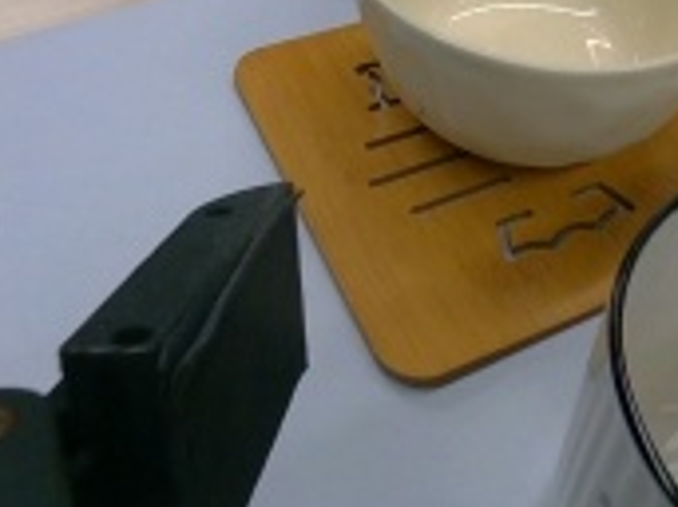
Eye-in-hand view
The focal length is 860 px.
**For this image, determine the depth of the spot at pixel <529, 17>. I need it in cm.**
29.4

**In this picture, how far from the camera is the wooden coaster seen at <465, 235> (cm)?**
25.4

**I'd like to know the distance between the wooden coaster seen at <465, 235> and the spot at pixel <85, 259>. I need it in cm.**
10.8

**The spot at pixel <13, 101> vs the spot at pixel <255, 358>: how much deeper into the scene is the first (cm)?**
21.1

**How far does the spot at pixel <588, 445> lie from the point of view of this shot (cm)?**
14.2

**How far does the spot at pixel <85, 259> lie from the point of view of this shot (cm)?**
26.1

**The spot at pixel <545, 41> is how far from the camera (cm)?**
29.2

